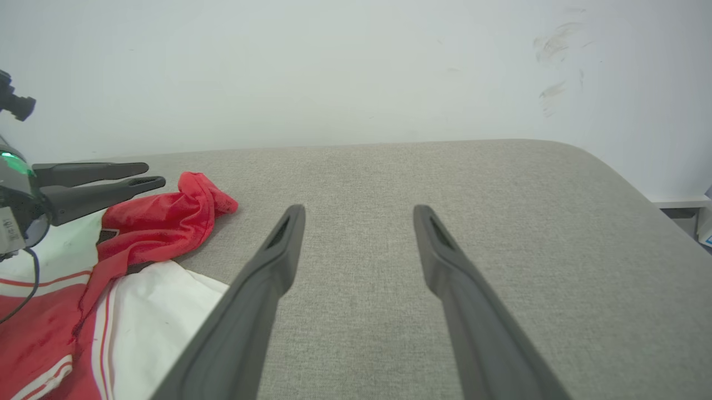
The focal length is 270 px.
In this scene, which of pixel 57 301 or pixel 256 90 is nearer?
pixel 57 301

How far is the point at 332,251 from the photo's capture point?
0.842 feet

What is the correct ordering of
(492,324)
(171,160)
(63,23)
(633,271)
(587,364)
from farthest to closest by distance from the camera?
(63,23) > (171,160) > (633,271) > (587,364) > (492,324)

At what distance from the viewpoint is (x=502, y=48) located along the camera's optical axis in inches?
19.44

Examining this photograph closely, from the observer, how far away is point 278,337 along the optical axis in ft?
0.656

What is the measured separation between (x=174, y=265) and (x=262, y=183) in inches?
5.66

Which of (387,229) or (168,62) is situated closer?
(387,229)

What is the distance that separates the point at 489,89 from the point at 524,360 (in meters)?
0.596

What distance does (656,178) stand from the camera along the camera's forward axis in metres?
0.629

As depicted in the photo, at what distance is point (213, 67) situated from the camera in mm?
551

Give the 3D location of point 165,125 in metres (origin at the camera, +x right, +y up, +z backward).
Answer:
(-0.453, 0.170, -0.640)

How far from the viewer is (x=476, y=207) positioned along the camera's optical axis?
0.966 feet

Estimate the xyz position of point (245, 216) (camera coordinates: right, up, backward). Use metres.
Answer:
(-0.123, -0.022, -0.305)

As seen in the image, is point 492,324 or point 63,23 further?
point 63,23

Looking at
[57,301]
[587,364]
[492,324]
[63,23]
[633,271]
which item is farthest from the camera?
[63,23]

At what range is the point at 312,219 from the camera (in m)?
0.294

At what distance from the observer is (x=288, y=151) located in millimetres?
453

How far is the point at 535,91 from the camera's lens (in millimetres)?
536

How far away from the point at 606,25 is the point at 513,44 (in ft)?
0.534

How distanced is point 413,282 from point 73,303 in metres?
0.272

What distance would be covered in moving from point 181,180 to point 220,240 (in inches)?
3.07

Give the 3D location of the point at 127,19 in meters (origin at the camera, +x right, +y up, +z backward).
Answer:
(-0.444, 0.345, -0.504)

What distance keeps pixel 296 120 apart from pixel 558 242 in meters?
0.529
